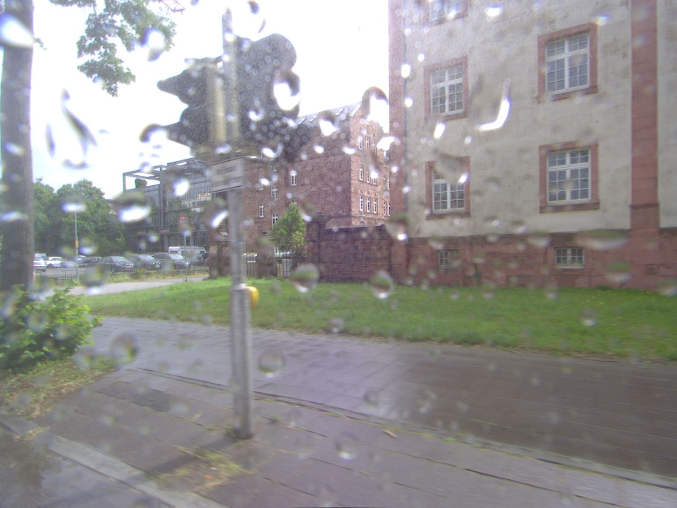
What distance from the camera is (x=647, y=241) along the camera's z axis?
1172 centimetres

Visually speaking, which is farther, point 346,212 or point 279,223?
point 346,212

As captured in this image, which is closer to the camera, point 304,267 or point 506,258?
point 506,258

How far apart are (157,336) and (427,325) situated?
4541mm

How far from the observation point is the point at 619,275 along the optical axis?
12094mm

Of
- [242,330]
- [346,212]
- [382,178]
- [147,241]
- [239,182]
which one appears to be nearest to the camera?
[239,182]

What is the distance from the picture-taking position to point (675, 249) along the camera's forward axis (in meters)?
11.4

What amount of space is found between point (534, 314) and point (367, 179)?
4957 centimetres

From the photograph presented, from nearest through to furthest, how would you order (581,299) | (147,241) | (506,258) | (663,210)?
(581,299), (663,210), (506,258), (147,241)

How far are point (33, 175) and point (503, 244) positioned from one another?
12.6 m

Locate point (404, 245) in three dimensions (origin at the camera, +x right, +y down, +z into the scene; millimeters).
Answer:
(2470, -308, 15607)

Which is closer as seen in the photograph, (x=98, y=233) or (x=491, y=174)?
(x=491, y=174)

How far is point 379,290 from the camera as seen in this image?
1224 centimetres

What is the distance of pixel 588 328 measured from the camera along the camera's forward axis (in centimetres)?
584

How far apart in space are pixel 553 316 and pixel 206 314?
22.4ft

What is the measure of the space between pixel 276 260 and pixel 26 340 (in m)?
14.6

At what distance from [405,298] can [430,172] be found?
6587 mm

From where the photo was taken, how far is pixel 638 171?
38.9 feet

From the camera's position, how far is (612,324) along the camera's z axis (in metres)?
6.30

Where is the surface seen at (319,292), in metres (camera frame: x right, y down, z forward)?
(-0.54, 1.06, 11.87)

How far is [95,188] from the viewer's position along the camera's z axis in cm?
7859

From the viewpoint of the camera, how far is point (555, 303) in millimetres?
8474

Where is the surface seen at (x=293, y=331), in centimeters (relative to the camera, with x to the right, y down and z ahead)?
(-77, 128, 711)
